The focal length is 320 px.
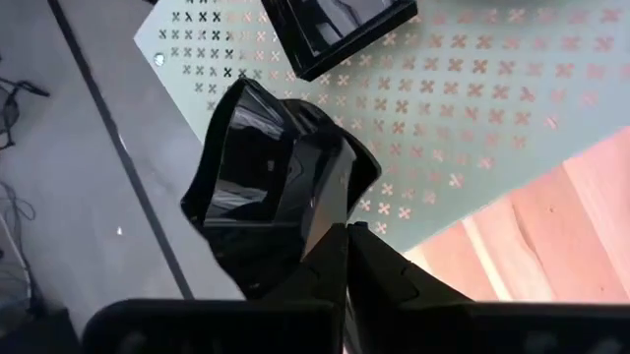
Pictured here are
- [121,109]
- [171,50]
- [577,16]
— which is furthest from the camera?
[121,109]

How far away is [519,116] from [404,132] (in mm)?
55

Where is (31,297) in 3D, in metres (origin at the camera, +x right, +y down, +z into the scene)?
(-2.035, 0.832, 2.238)

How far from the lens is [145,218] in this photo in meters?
1.725

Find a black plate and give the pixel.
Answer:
(271, 182)

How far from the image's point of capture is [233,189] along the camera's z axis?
0.169m

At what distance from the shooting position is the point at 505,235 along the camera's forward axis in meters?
0.294

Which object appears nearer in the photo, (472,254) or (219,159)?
(219,159)

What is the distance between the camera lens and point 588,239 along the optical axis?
0.885ft

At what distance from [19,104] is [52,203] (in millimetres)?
647

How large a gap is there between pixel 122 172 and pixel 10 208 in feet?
3.852

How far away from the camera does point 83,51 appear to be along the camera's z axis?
1.717 m

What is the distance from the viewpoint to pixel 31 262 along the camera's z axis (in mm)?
2197

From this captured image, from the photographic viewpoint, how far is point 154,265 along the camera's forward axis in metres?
1.746

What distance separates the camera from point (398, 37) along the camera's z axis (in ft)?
0.559

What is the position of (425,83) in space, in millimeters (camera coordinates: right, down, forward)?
(57, -52, 168)

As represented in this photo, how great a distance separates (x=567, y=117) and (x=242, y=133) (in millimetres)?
156

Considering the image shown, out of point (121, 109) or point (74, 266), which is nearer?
point (121, 109)
